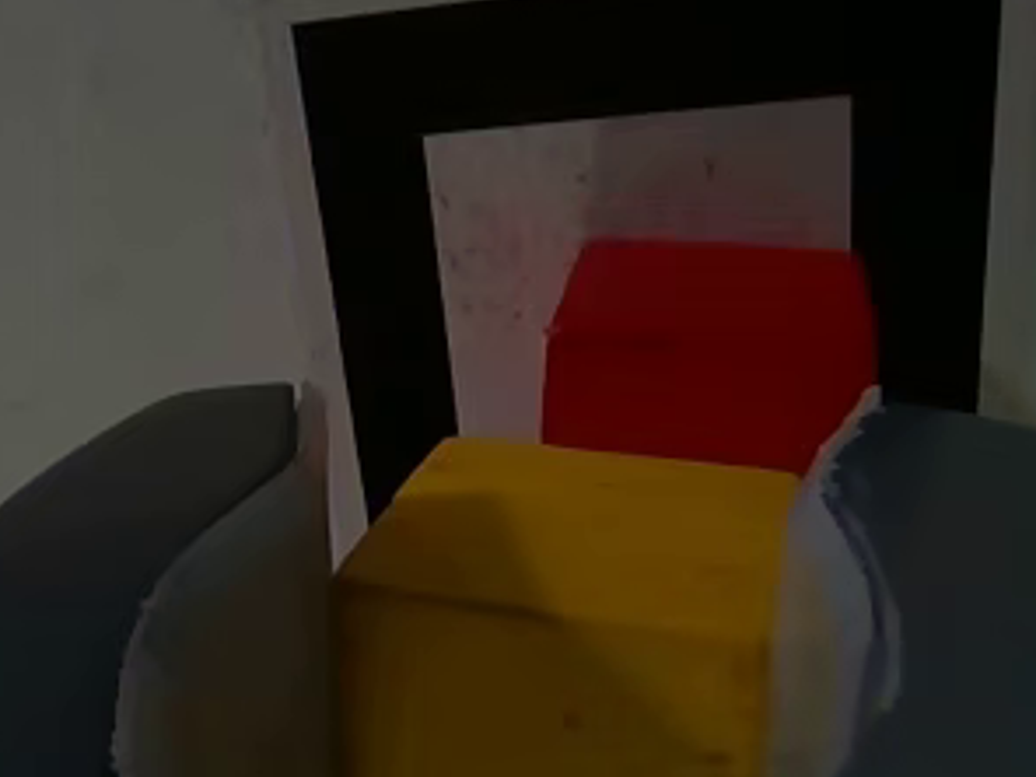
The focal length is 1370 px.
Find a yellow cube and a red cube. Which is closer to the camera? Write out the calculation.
Yellow cube: pixel (474, 652), depth ≈ 11.3 cm
Red cube: pixel (694, 351), depth ≈ 17.0 cm
Compare the depths: 11.3 < 17.0
Closer to the camera: yellow cube
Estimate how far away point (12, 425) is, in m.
0.253
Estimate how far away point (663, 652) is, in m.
0.109
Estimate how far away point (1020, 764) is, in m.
0.070
